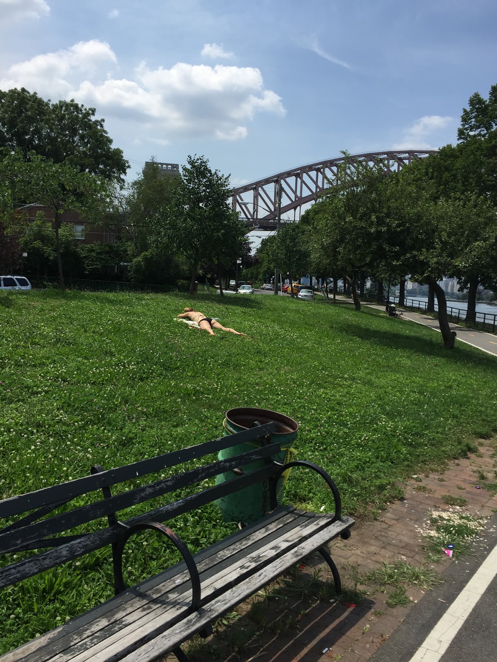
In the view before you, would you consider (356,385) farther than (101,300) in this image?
No

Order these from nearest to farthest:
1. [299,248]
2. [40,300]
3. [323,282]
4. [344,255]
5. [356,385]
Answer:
[356,385] → [40,300] → [344,255] → [299,248] → [323,282]

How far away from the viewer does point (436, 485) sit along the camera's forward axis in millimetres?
5664

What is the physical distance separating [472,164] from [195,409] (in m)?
34.6

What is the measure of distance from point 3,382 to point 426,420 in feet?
21.2

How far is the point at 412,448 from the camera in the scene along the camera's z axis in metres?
6.70

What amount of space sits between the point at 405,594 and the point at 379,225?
16.5 metres

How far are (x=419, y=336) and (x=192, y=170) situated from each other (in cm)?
1479

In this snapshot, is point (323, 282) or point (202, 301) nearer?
point (202, 301)

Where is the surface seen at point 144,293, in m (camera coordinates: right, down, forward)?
(-4.95, -1.77, 23.34)

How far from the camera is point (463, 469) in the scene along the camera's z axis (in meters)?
6.25

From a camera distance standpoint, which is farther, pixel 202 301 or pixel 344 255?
pixel 202 301

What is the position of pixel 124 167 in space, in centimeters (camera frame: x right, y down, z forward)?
(-1521, -2002, 5984)

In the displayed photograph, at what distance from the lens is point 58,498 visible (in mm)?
2570

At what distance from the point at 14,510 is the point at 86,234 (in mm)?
54575

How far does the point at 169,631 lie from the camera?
7.94ft

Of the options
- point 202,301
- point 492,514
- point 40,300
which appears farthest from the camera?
point 202,301

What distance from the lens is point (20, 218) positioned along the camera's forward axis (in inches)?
923

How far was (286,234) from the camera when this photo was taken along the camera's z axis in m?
44.9

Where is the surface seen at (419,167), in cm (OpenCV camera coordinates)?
(1487, -1422, 4259)

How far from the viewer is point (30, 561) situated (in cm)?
232

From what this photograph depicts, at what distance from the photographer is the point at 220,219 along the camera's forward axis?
86.0 ft

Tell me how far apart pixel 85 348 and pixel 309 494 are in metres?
5.88
